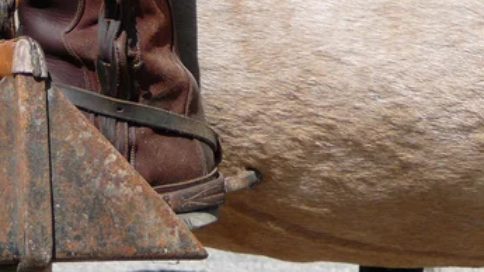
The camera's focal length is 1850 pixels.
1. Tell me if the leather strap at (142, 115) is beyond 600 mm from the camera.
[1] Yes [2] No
1
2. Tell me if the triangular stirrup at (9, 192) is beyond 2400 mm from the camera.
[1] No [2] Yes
1
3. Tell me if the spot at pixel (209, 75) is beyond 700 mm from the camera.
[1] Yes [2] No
1
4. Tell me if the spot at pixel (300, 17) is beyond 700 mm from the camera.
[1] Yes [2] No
1
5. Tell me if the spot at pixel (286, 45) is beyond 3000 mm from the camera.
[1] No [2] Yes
1
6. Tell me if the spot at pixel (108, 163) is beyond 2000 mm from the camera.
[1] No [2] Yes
1
